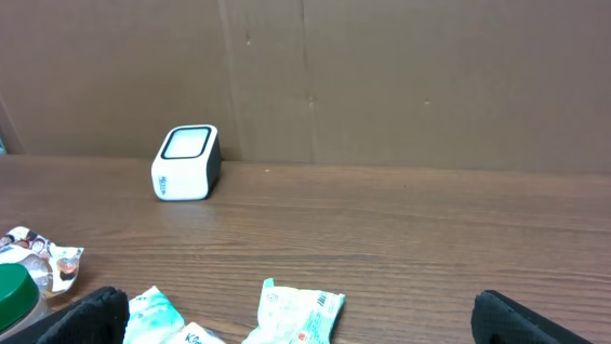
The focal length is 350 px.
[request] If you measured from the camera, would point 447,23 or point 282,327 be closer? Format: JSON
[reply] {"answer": "point 282,327"}
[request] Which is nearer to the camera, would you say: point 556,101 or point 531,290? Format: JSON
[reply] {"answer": "point 531,290"}
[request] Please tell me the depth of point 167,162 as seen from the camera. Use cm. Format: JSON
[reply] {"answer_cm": 54.8}
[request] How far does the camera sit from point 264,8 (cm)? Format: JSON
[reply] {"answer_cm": 56.7}
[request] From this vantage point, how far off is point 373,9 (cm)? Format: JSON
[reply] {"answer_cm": 52.4}
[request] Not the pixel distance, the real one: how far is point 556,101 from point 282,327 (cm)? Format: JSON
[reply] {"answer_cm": 50.1}
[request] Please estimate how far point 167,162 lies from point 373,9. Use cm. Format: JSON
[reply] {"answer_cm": 39.2}
